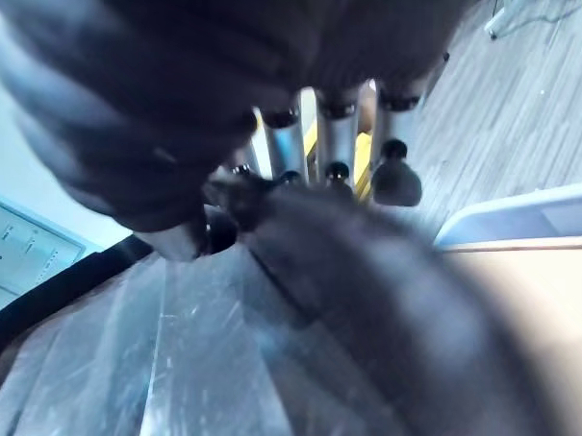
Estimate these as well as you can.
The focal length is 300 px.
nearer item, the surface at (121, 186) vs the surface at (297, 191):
surface at (121, 186)
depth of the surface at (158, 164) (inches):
2.7
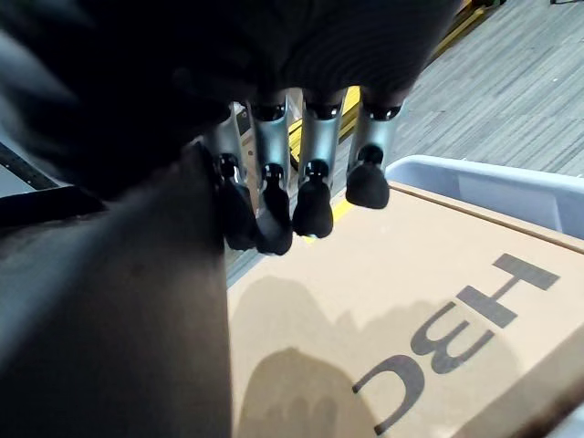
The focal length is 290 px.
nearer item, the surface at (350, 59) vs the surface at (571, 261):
surface at (350, 59)
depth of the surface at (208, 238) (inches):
3.1
